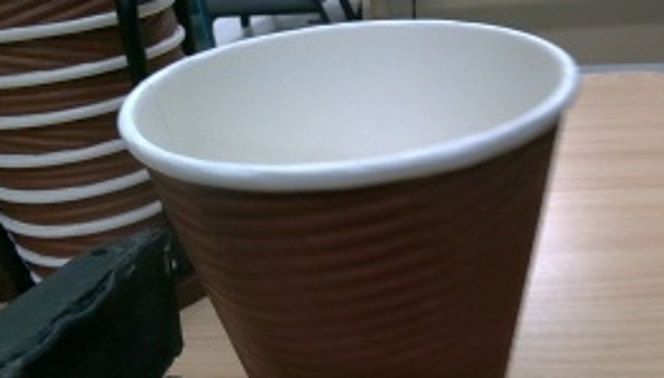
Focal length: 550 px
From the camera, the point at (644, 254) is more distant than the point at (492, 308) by 0.11 m.
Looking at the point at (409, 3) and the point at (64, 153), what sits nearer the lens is the point at (64, 153).
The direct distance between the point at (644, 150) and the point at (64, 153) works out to 0.29 m.
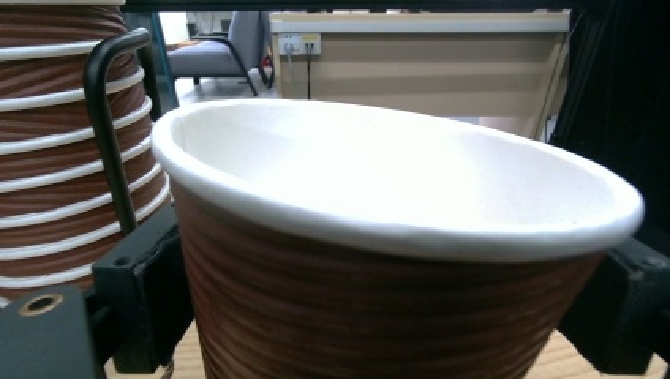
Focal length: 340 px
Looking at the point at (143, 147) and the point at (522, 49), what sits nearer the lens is the point at (143, 147).
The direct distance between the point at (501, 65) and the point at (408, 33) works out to 0.43 m.
